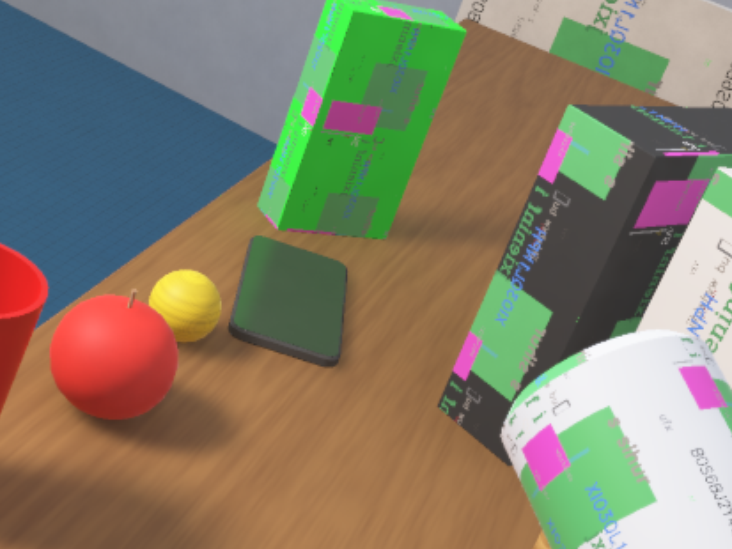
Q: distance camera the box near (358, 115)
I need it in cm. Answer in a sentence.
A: The camera is 101.1 cm from the box near (358, 115).
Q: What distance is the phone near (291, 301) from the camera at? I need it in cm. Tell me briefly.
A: Roughly 91.7 cm.
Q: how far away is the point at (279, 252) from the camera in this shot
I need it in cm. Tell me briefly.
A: Roughly 97.8 cm.
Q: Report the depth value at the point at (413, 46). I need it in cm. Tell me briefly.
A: Roughly 100.2 cm from the viewpoint.
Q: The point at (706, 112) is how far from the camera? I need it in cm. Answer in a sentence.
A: The point at (706, 112) sits about 88.4 cm away.
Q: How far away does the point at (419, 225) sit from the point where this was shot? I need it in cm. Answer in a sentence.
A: The depth is 113.4 cm.
